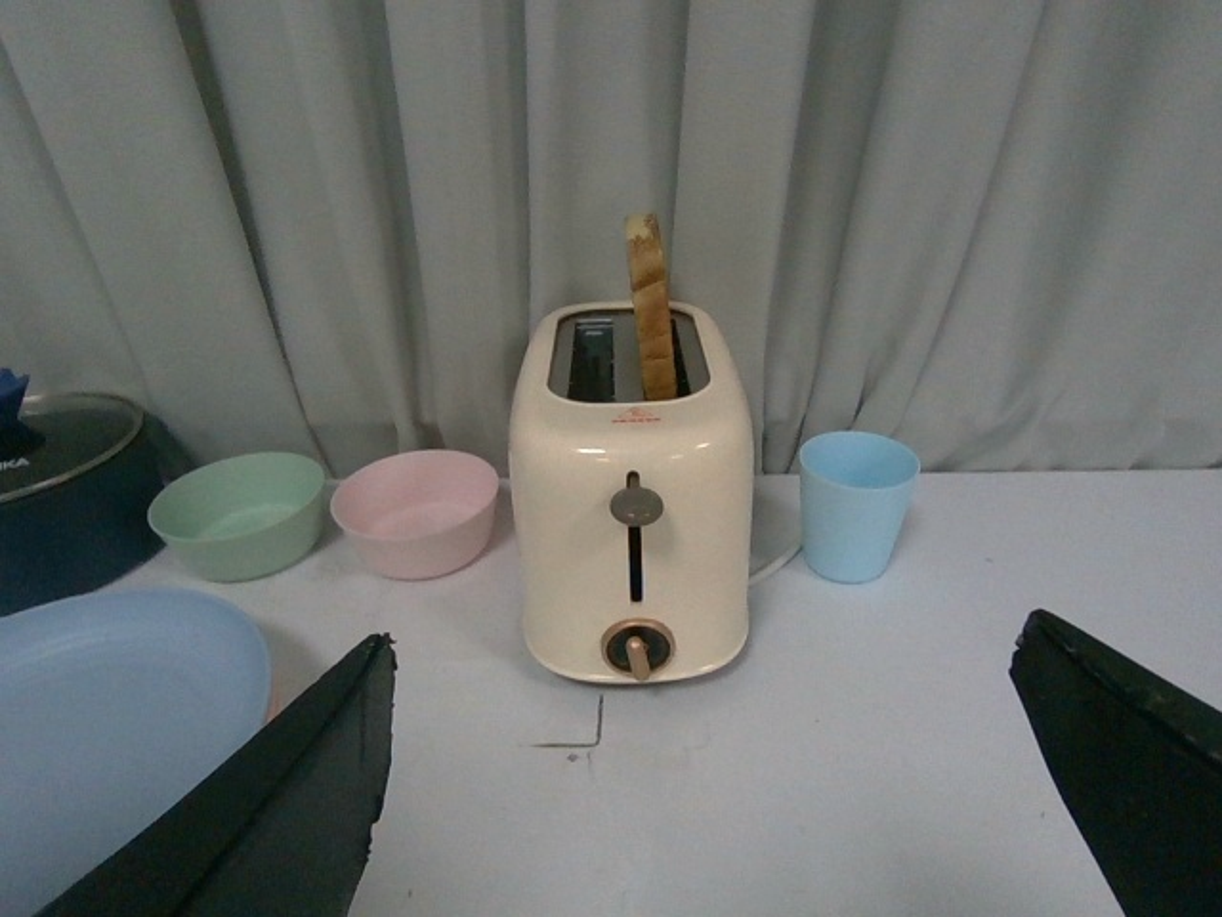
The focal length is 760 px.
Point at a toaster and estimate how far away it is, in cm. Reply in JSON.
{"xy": [631, 488], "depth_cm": 35.0}
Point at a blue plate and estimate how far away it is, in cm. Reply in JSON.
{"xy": [134, 692], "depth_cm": 42.8}
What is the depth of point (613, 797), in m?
0.368
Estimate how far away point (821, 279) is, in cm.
52.8
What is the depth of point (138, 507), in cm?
53.4
